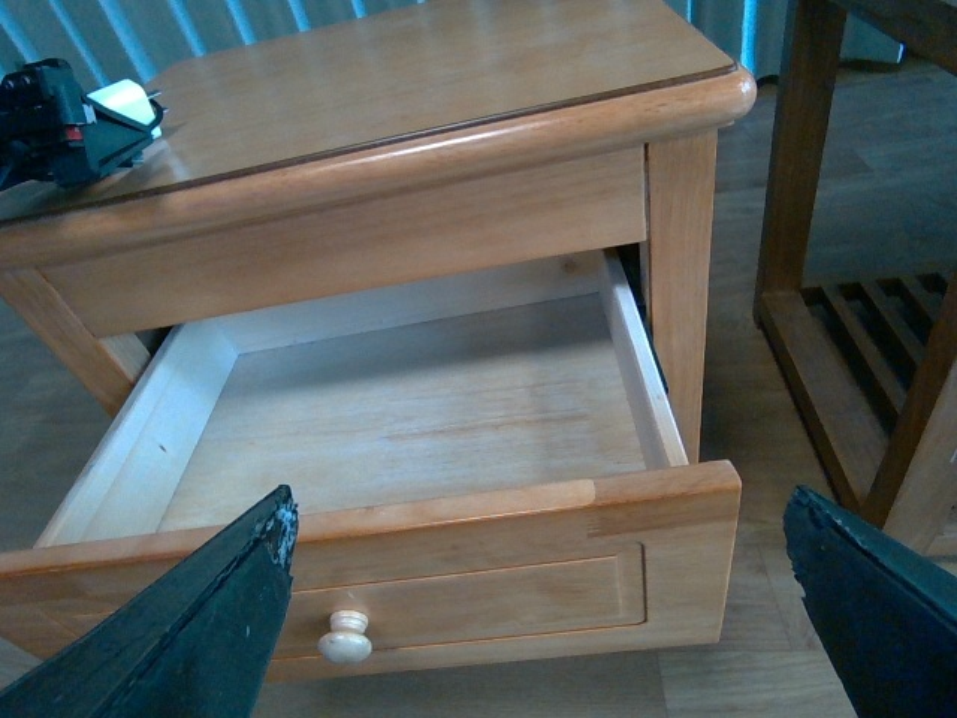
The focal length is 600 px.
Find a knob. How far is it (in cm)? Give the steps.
Position in the image: (347, 636)
Endpoints: (344, 611), (344, 663)
Apparent size = 663 - 611 = 52 px
True size ≈ 2.3 cm
Distance = focal length * true size / apparent size = 600 * 2.3 / 52 = 26.5 cm
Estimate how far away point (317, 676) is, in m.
0.330
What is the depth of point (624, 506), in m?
0.229
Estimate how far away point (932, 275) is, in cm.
78.0
